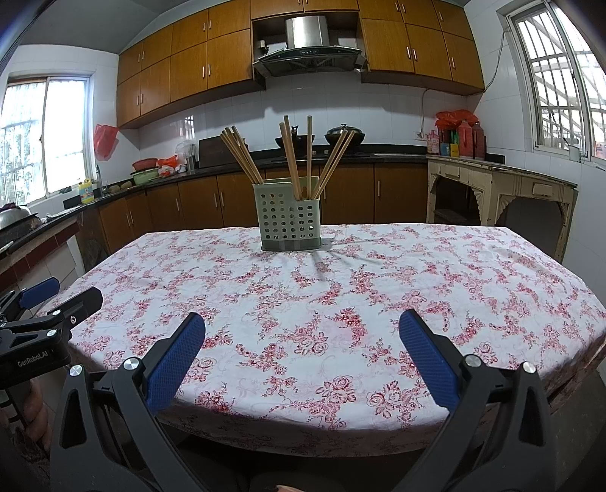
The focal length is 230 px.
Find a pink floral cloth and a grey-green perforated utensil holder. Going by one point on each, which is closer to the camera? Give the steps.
Pink floral cloth: pixel (303, 366), depth ≈ 22.2 cm
Grey-green perforated utensil holder: pixel (289, 224), depth ≈ 47.3 cm
Compare the depths: 22.2 < 47.3
Closer to the camera: pink floral cloth
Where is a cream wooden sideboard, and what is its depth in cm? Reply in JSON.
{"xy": [495, 185], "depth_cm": 69.9}
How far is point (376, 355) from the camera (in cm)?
22.5
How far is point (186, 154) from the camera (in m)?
2.06
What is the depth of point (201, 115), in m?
1.97
